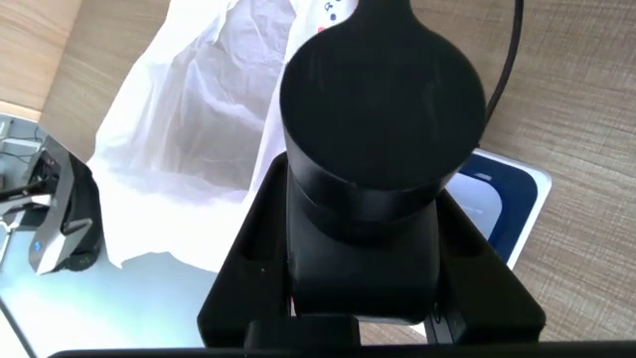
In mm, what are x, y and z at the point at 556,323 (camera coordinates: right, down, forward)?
(144, 89, 191)

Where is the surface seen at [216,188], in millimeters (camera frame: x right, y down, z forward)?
(-96, 12, 309)

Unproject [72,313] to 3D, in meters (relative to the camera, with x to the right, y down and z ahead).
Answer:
(-1.306, 0.737, 1.700)

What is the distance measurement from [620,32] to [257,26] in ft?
0.94

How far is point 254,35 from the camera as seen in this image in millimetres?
333

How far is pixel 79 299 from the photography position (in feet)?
5.50

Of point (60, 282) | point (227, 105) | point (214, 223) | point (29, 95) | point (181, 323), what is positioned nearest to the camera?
point (214, 223)

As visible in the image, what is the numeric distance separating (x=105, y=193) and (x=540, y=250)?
1.214 ft

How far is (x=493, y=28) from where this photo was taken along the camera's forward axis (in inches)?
9.05

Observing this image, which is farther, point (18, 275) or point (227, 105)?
point (18, 275)

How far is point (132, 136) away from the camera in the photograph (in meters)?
0.36

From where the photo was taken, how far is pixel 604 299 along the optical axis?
0.18 m

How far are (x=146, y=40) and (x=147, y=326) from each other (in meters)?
1.38

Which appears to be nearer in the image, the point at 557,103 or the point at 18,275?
the point at 557,103

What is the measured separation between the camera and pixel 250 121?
0.32 meters

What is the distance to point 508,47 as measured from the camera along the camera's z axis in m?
0.23

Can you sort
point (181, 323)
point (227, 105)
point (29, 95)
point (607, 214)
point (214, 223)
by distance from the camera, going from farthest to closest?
1. point (181, 323)
2. point (29, 95)
3. point (227, 105)
4. point (214, 223)
5. point (607, 214)

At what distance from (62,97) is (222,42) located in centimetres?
35.8

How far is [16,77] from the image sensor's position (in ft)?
1.72

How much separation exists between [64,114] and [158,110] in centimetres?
26.9

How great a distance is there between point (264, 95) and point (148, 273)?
4.567 ft

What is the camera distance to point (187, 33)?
33.1 centimetres

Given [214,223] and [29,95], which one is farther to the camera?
[29,95]
